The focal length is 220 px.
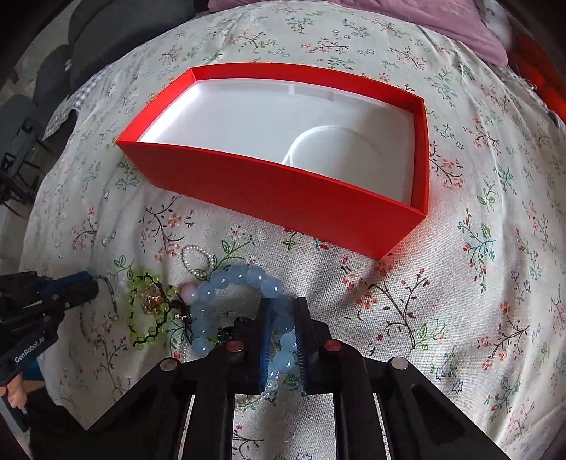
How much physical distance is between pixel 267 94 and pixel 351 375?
0.529ft

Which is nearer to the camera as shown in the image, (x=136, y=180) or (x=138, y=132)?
(x=138, y=132)

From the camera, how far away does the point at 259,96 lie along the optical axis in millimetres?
121

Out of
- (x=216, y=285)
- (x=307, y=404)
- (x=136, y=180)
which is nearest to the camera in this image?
(x=307, y=404)

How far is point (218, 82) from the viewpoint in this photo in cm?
12.6

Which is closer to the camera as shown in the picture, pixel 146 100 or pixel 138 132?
pixel 138 132

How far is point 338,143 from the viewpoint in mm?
104

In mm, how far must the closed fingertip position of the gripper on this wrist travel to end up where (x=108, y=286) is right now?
143

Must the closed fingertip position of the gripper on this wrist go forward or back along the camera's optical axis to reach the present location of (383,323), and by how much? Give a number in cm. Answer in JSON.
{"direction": "back", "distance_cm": 2.3}

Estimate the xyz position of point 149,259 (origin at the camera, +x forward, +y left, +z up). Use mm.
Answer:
(135, 97, -7)

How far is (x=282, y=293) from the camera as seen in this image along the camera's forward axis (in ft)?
0.395

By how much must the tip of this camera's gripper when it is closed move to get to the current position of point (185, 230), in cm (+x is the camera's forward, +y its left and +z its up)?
(0.7, 6.7, 4.9)

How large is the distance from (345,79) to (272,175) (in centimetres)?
9.1

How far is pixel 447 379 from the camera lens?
0.292ft

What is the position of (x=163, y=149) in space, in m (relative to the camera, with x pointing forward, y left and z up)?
(0.092, 0.062, 0.052)

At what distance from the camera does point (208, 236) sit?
0.439ft

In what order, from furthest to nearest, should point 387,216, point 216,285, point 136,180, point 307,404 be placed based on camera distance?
point 136,180
point 216,285
point 307,404
point 387,216

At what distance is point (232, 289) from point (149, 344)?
7.4 centimetres

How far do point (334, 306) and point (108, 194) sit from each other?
0.699 ft

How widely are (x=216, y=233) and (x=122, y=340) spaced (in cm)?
11.1

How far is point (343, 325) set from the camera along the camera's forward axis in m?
0.110

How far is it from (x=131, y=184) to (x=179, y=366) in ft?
0.543

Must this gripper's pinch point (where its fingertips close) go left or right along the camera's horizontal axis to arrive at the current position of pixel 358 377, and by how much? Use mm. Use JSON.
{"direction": "right", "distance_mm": 23}

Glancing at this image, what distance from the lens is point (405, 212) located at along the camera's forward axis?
2.78 inches

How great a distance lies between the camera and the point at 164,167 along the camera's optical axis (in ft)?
0.368

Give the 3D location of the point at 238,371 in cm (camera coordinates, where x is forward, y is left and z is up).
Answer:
(6.7, 1.6, -4.3)
